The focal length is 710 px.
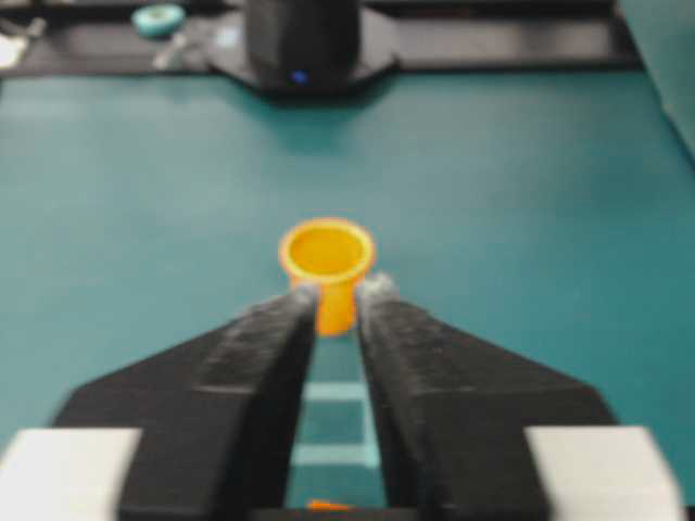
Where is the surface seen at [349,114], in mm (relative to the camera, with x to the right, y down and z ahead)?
(6, -149, 677)

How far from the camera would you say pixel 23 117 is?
665 mm

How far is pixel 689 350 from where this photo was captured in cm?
48.1

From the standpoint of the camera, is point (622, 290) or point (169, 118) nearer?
point (622, 290)

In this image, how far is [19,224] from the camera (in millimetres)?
555

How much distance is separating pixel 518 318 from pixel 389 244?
0.115 m

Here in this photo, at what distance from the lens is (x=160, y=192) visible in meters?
0.590

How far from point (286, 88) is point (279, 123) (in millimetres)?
33

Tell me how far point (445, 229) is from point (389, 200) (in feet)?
0.184

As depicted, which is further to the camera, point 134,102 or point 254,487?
point 134,102

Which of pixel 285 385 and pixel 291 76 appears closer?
pixel 285 385

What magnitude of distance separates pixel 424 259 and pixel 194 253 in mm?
175

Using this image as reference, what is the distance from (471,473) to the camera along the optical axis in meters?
0.077

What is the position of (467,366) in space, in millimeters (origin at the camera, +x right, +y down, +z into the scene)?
(17, 13, 97)

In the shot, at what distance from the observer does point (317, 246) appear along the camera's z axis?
48.3 centimetres

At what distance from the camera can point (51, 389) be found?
447mm

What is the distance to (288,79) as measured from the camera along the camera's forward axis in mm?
665
